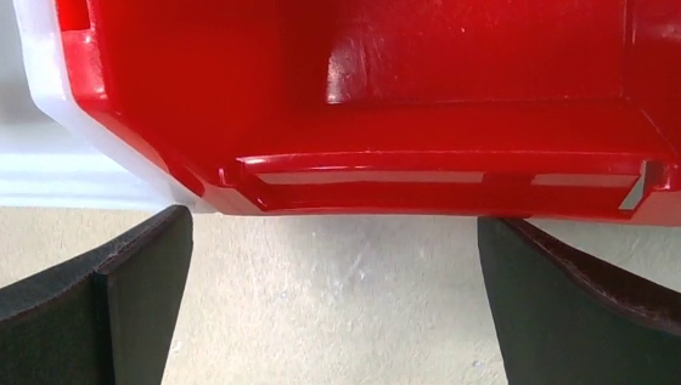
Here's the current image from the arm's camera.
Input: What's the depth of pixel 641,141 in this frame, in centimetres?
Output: 10.9 centimetres
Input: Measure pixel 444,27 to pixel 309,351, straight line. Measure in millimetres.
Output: 124 millimetres
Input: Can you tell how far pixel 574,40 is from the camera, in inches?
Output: 5.4 inches
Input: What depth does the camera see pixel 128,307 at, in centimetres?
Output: 10.7 centimetres
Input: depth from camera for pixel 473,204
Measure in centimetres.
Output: 12.2 centimetres
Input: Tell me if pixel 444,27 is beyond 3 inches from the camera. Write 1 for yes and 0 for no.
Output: 1
